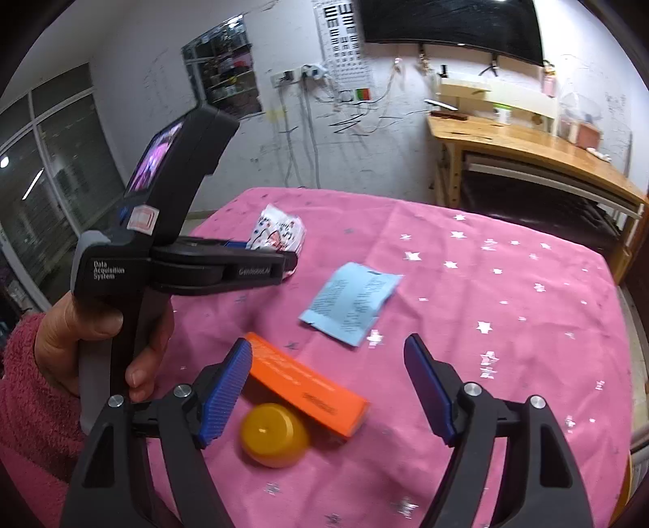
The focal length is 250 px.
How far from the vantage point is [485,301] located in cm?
17.5

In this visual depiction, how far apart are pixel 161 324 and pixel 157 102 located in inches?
94.19

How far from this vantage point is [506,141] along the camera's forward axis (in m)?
0.559

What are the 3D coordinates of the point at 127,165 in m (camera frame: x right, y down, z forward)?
(-2.302, -1.302, 1.999)

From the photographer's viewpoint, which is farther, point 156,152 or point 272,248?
point 272,248

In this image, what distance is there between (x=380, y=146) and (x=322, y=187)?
19.26 inches

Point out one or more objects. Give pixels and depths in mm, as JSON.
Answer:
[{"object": "orange box", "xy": [312, 386], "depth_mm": 128}]

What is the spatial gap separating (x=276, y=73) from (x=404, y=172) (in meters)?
1.002

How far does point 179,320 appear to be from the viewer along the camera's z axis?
0.214 m

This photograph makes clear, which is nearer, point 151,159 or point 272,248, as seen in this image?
point 151,159

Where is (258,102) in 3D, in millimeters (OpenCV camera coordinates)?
(-429, -1126, 1273)

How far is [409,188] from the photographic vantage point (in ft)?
4.614

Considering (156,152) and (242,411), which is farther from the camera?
(242,411)

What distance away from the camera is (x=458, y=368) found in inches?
5.60

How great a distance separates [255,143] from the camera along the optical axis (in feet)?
4.907

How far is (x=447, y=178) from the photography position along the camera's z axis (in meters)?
0.990

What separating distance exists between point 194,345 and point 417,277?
0.205 metres

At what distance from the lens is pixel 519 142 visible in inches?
22.07
